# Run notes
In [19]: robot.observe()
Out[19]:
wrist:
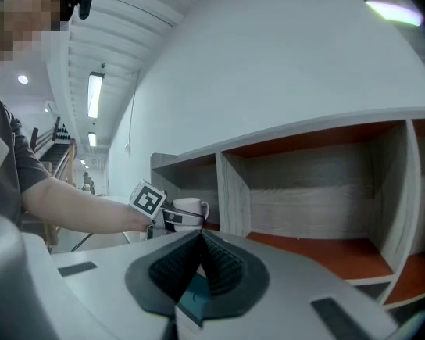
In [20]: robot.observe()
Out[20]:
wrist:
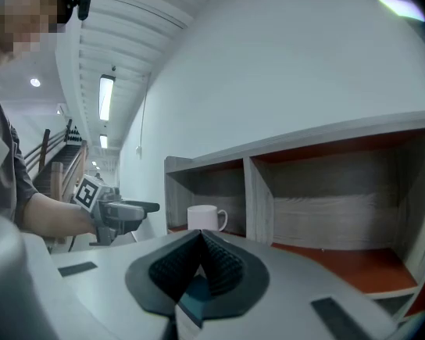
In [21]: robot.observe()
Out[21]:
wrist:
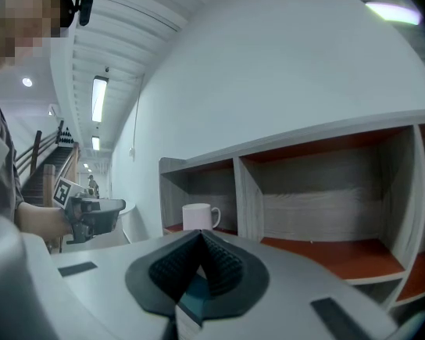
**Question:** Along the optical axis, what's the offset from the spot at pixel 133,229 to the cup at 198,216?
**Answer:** -34.7 inches

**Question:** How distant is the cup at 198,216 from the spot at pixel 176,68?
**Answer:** 38.3 inches

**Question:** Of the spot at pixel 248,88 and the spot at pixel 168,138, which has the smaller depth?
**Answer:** the spot at pixel 248,88

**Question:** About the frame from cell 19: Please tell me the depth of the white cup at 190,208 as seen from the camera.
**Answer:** 12.5 inches

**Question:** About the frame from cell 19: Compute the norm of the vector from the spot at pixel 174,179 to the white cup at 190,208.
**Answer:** 8.1 inches

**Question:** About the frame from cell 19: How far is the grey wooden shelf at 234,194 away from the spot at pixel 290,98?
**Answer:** 11.0 inches

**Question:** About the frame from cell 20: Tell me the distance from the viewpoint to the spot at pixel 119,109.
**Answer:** 76.7 inches

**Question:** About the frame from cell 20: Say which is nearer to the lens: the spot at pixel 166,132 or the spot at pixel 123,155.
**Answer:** the spot at pixel 166,132

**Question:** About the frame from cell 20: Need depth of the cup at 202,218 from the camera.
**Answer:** 11.3 inches

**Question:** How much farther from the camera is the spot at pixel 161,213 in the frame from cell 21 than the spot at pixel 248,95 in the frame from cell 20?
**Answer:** 2.1 inches

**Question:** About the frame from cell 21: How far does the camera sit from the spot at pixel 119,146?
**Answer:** 85.5 inches

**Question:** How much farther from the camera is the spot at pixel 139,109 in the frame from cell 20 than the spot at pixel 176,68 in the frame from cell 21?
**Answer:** 33.2 inches

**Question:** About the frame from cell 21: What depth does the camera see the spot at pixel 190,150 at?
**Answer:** 20.3 inches

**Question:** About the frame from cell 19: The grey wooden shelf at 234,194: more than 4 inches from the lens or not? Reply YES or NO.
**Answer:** YES

